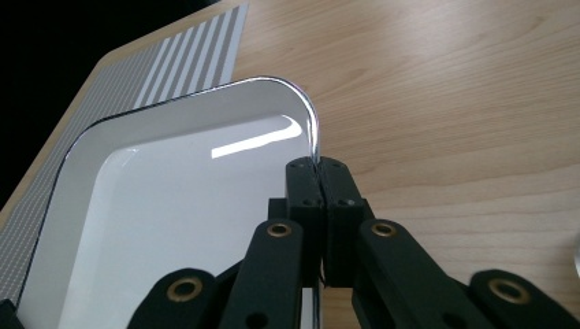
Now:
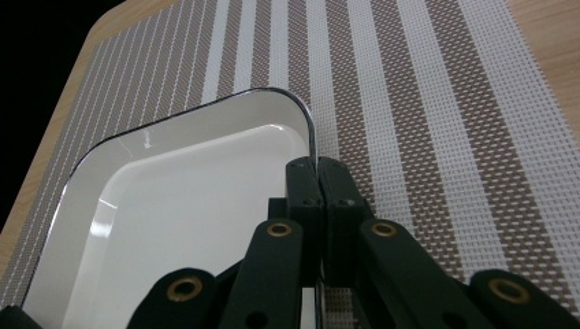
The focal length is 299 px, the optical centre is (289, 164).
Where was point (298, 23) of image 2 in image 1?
[183, 62]
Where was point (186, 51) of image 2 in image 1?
[140, 72]
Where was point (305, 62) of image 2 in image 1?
[179, 77]
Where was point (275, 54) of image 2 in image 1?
[171, 74]
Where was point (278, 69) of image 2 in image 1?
[170, 79]
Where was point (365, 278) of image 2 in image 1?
on the gripper
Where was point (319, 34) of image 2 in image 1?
[187, 67]
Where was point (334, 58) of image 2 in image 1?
[187, 75]
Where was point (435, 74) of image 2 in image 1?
[210, 80]
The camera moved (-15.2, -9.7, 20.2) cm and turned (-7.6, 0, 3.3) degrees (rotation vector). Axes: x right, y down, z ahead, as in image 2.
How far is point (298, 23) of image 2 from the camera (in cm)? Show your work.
Same point in image 1: (183, 62)
Lens distortion: small
With the camera's turn undone = (183, 62) rotated by (7.6, 0, -3.3) degrees = (170, 22)
Parallax in x = 170 - 298 = -128 px
Pixels from centre = 170 - 289 = -119 px
Depth = (focal length * move right - pixels from centre * move ahead) / parallax = (299 * (-15.2) - (-119) * 20.2) / (-128) = (-4544.8 - (-2403.8)) / (-128) = -2141 / (-128) = 16.7 cm
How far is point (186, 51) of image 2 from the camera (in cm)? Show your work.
Same point in image 1: (140, 72)
Lens distortion: small
With the camera's turn undone = (140, 72) rotated by (7.6, 0, -3.3) degrees = (126, 36)
Parallax in x = 126 - 186 = -60 px
Pixels from centre = 126 - 289 = -163 px
Depth = (focal length * move right - pixels from centre * move ahead) / parallax = (299 * (-15.2) - (-163) * 20.2) / (-60) = (-4544.8 - (-3292.6)) / (-60) = -1252.2 / (-60) = 20.9 cm
